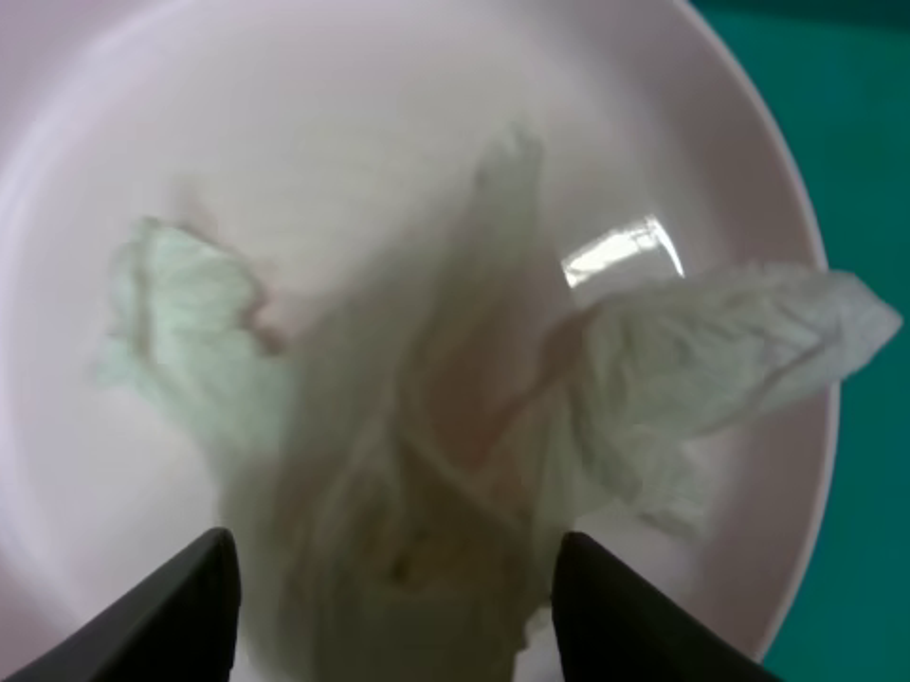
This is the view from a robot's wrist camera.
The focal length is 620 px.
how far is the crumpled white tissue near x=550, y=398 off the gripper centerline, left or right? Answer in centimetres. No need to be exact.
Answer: right 3 centimetres
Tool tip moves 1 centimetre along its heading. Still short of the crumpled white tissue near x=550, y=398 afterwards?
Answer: yes
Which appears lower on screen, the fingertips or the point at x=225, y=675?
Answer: the point at x=225, y=675
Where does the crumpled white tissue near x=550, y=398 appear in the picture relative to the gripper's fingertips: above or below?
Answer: above
